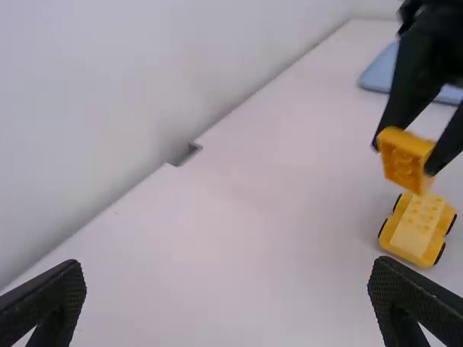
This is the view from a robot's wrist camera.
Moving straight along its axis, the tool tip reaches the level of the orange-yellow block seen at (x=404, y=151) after 4.2 inches.
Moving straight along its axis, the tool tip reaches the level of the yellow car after 7.0 inches.
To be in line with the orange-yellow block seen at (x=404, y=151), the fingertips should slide 4.5 inches to the right.
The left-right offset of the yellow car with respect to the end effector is 7.8 inches to the right.
